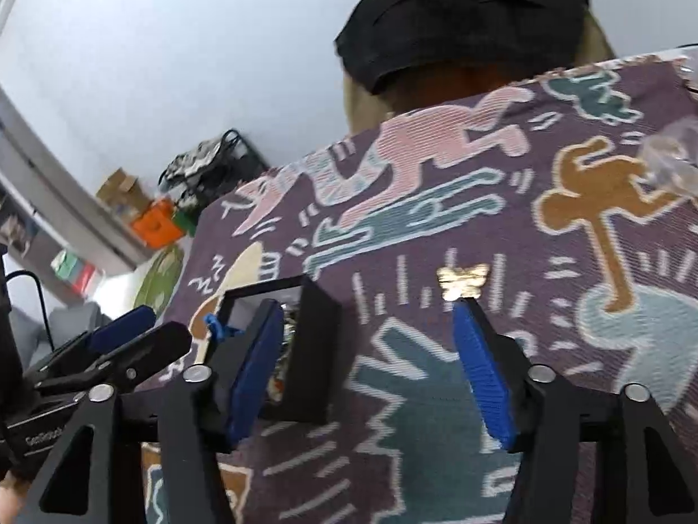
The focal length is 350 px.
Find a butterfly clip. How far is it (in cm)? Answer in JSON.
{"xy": [463, 280], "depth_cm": 28.0}
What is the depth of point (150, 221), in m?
2.265
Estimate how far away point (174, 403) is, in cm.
6.4
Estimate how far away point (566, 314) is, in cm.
21.8
